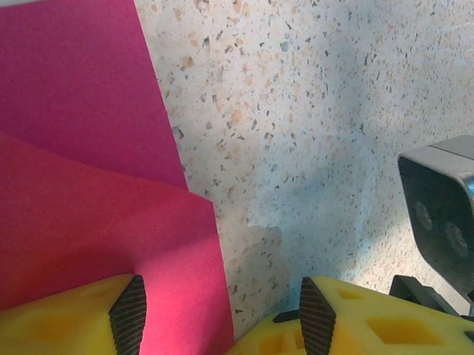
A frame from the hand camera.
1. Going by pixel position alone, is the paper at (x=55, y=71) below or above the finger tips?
above
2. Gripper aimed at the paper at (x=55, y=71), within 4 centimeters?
no
